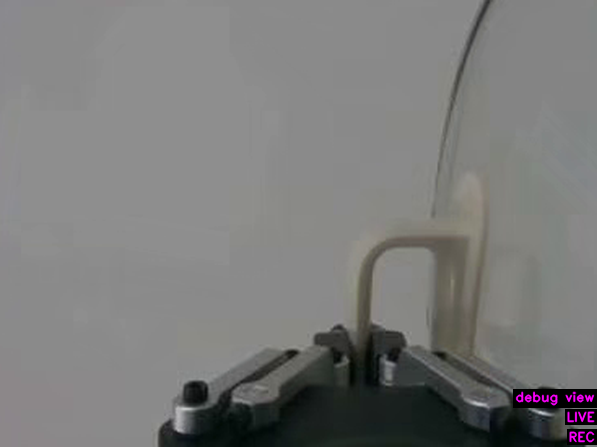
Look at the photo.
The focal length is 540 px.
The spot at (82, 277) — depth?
In this image, the depth of the spot at (82, 277) is roughly 607 millimetres.
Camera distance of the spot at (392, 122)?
The z-distance from the camera to the spot at (392, 122) is 513 millimetres.
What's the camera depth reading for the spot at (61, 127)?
Judging by eye, the spot at (61, 127) is 569 millimetres from the camera.
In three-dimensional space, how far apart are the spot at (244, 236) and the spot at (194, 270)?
The direct distance between the spot at (244, 236) and the spot at (194, 270) works out to 69 millimetres.
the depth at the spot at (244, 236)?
The camera is separated from the spot at (244, 236) by 565 millimetres.
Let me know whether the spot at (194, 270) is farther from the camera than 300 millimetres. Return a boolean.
true
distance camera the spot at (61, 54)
The depth at the spot at (61, 54) is 552 millimetres.
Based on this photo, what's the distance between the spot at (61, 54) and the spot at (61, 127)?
A string stretched from the spot at (61, 54) to the spot at (61, 127) would measure 74 millimetres.
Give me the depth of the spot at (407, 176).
The camera is separated from the spot at (407, 176) by 522 millimetres.
